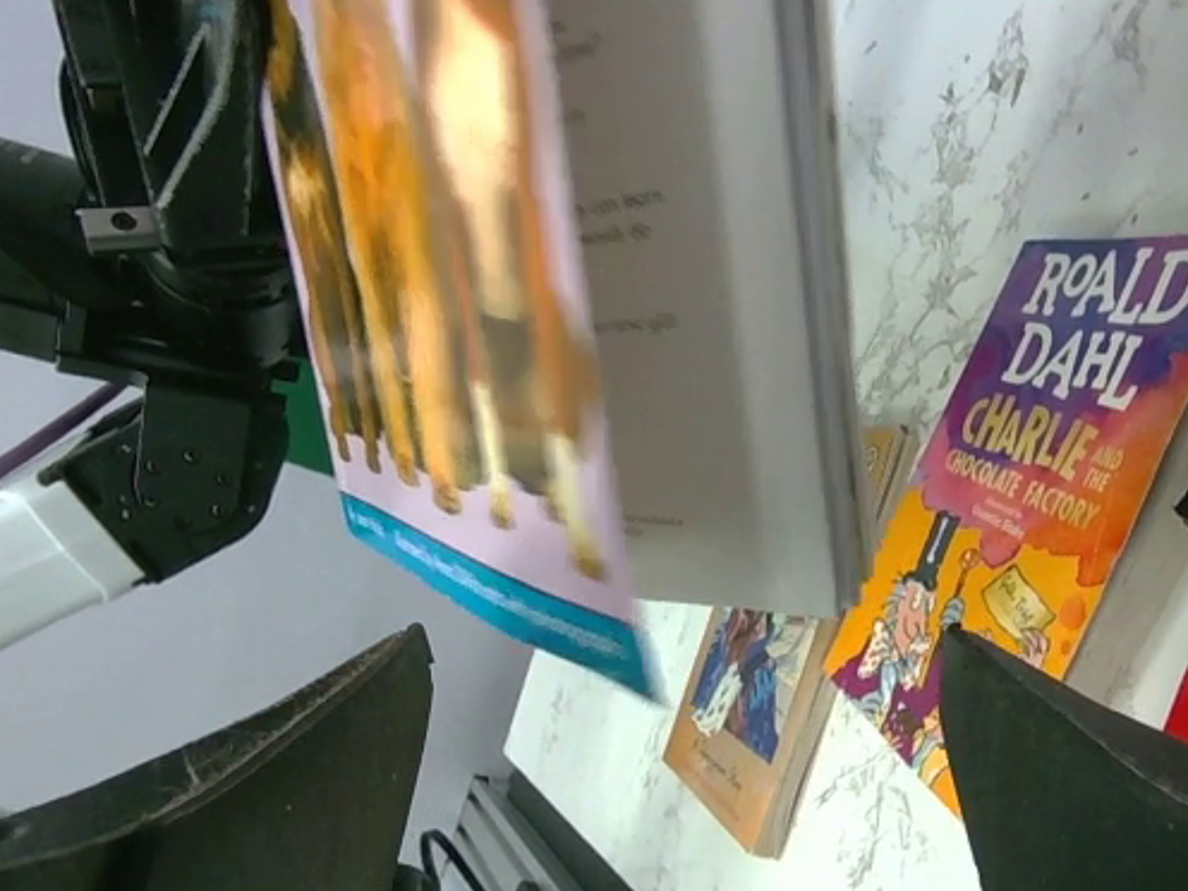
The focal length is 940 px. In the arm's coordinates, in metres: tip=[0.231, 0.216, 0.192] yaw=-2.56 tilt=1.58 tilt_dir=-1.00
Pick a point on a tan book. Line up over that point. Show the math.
Tan book: pixel (755, 705)
Spot straight below the gripper: (683, 652)
Gap right in the image ≈ -0.216 m (as if seen from straight overhead; perspective puts the point's pixel right of the landing spot)
Gap up in the image ≈ 0.148 m (as if seen from straight overhead; perspective puts the point's pixel below the landing spot)
Image right, in the arm's axes = (cos(yaw), sin(yaw)) = (cos(-2.56), sin(-2.56)) = (-0.836, -0.549)
Image up, in the arm's axes = (-sin(yaw), cos(yaw)) = (0.549, -0.836)
Move = gap right * image right + gap up * image up = -0.216 * (-0.836, -0.549) + 0.148 * (0.549, -0.836) = (0.262, -0.005) m
Target = tip + move = (0.231, 0.216) + (0.262, -0.005) = (0.493, 0.211) m
Length of the move = sqrt(0.262^2 + (-0.005)^2) = 0.262 m
Lined up to begin with (within 0.02 m)? 0.262 >= 0.02, so no
